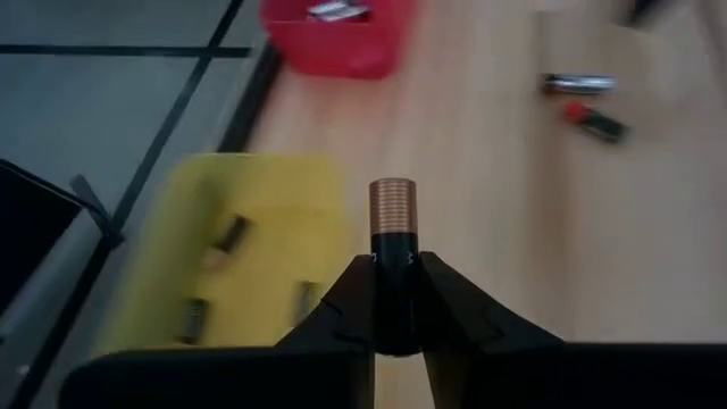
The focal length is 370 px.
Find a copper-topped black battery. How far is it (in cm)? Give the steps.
Location: (392, 192)
Edges: (392, 178), (399, 354)
Span in the image = √((399 − 392)² + (354 − 178)²) = 176 px
Real span ≈ 4.6 cm
Depth = focal length × real span ÷ span in the image = 370 × 4.6 ÷ 176 = 9.7 cm
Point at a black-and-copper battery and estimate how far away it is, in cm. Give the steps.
Location: (576, 84)
Edges: (542, 83), (614, 85)
Span in the image = √((614 − 542)² + (85 − 83)²) = 72 px
Real span ≈ 5.4 cm
Depth = focal length × real span ÷ span in the image = 370 × 5.4 ÷ 72 = 27.8 cm
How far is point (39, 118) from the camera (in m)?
1.736
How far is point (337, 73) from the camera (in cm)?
35.1
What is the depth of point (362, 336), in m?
0.061
